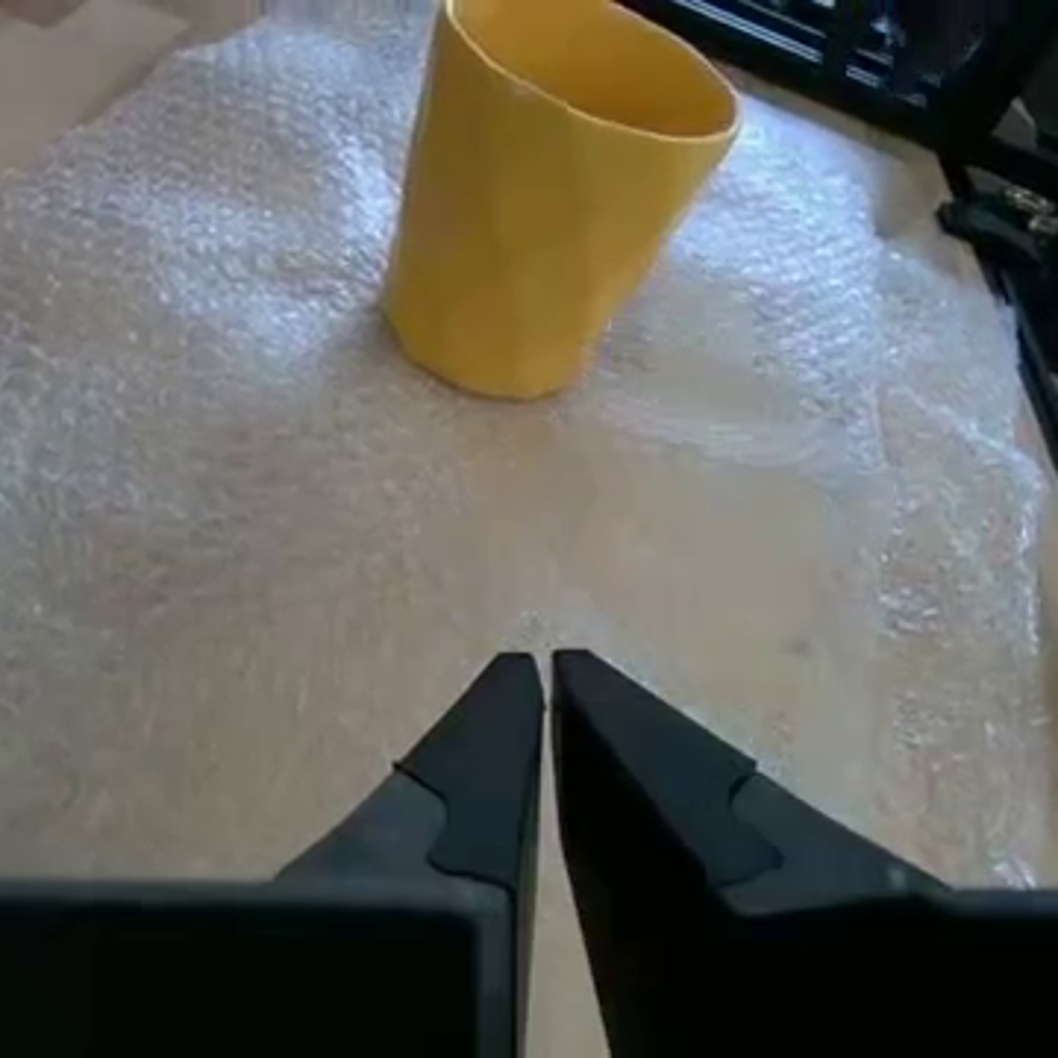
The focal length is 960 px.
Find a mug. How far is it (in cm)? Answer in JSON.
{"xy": [548, 192], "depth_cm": 25.2}
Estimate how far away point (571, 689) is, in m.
0.093
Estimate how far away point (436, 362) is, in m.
0.307
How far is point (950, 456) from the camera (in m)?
0.372
